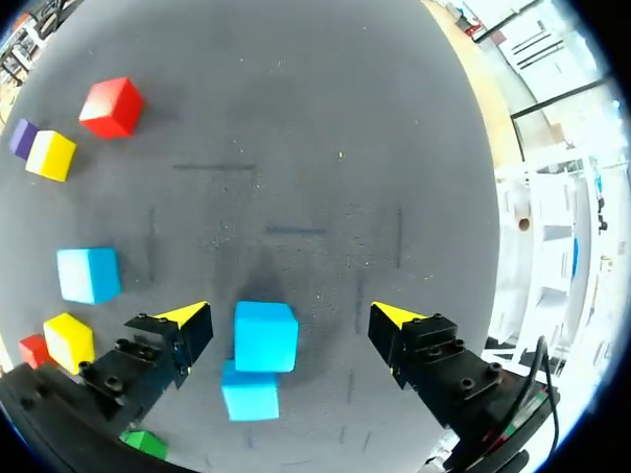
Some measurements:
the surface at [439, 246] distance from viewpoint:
16.6 cm
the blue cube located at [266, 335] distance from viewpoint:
9.6 cm
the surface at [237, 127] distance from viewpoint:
11.8 cm
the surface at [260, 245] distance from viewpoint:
12.4 cm
